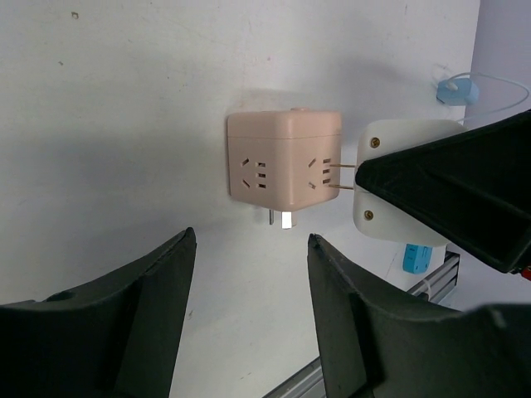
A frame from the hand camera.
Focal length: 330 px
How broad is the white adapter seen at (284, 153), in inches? 2.8 in.
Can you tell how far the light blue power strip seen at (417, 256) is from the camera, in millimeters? 461 mm.
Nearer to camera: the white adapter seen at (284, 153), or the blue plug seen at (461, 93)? The white adapter.
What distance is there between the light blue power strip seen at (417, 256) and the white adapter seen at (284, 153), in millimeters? 366 mm.
